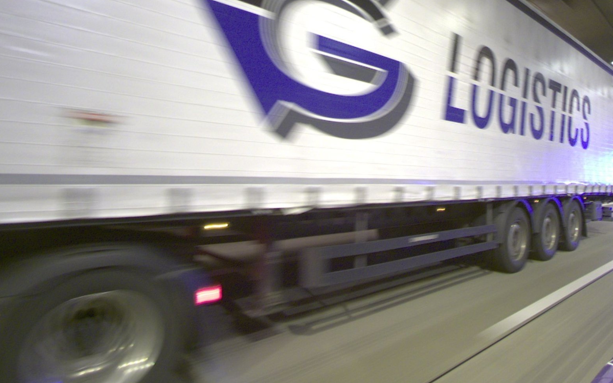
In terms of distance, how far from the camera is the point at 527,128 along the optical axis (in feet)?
19.0

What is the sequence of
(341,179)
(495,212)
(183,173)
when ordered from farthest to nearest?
1. (495,212)
2. (341,179)
3. (183,173)

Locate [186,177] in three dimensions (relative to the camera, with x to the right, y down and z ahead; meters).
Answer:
(-0.71, -0.08, 2.32)

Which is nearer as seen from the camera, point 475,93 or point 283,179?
point 283,179

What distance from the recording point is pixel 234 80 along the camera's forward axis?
265 centimetres

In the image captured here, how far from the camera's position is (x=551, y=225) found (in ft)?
21.1

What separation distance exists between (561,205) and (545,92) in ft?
6.88

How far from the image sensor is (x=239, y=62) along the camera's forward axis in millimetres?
2671

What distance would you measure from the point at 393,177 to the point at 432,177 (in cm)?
74

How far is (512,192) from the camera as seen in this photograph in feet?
17.9

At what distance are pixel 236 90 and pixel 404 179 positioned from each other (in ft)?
6.31

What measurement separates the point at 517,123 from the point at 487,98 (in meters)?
0.89

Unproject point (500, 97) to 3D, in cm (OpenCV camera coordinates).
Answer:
(262, -122, 519)

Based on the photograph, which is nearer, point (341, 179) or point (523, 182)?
point (341, 179)

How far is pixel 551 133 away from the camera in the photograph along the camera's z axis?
250 inches

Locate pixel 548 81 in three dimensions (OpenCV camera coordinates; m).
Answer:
(3.94, -1.73, 6.26)

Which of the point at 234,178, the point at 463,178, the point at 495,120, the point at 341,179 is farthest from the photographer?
the point at 495,120

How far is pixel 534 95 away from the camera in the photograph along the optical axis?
19.6 ft

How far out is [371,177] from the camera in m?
3.39

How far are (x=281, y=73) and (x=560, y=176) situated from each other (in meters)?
5.86

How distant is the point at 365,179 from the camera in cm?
334

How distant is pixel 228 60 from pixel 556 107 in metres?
6.20
